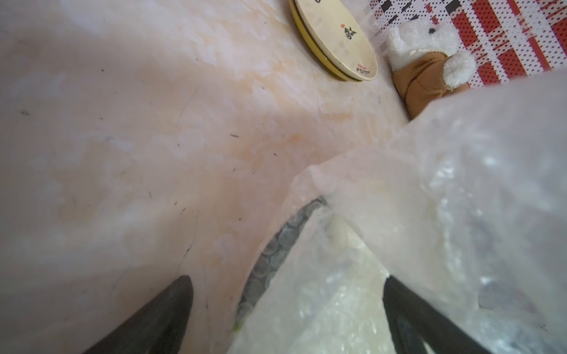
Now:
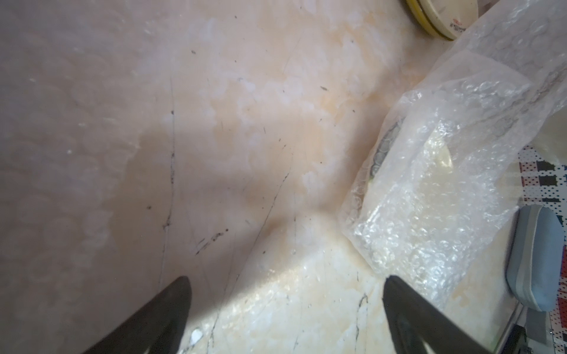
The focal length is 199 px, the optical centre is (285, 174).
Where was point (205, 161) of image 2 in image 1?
[35, 261]
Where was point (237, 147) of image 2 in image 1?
[102, 227]
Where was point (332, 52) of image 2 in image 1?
[241, 99]
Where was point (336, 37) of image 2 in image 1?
[243, 85]
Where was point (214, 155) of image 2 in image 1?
[57, 247]
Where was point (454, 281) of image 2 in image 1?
hidden
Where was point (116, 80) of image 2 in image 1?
out of view
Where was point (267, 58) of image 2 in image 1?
[152, 111]
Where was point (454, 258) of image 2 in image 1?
hidden
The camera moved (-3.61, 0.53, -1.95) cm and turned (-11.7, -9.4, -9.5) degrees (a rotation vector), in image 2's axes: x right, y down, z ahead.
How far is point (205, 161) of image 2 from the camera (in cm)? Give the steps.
Same point in image 1: (35, 261)
Lens distortion: small
Without the rotation = (35, 261) rotated by (11.7, 9.4, 9.5) degrees = (107, 175)
Shift in x = 107 - 205 = -98 px
Pixels from centre = 107 - 285 = -178 px
Depth = (focal length * move right - pixels from centre * move ahead) / shift = (199 * (-3.61) - (-178) * (-1.95)) / (-98) = (-718.39 - 347.1) / (-98) = -1065.49 / (-98) = 10.9 cm
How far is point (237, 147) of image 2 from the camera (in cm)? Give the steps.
Same point in image 1: (102, 227)
Lens distortion: small
Without the rotation = (102, 227) rotated by (11.7, 9.4, 9.5) degrees = (155, 158)
Shift in x = 155 - 237 = -82 px
Pixels from centre = 155 - 285 = -130 px
Depth = (focal length * move right - pixels from centre * move ahead) / shift = (199 * (-3.61) - (-130) * (-1.95)) / (-82) = (-718.39 - 253.5) / (-82) = -971.89 / (-82) = 11.9 cm
